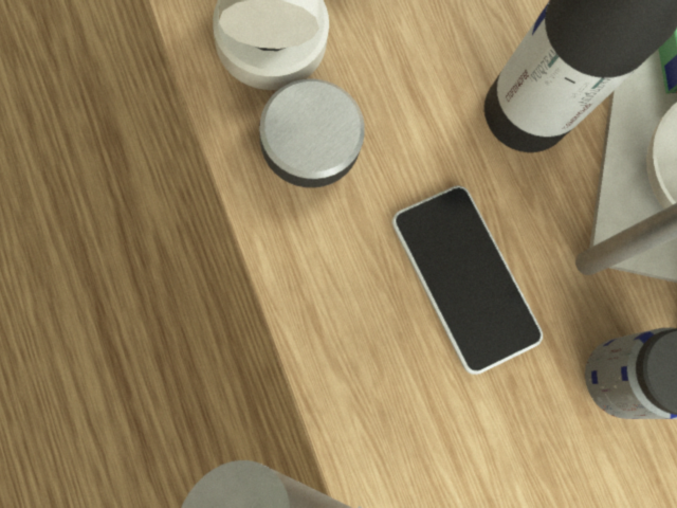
<question>What's the distance from my viewpoint to the phone near x=467, y=279?</question>
<answer>Roughly 63.9 cm</answer>
<question>What's the distance from my viewpoint to point x=600, y=393?</question>
<answer>Roughly 61.2 cm</answer>
<question>What's the distance from my viewpoint to the can near x=311, y=132?</question>
<answer>Roughly 62.4 cm</answer>
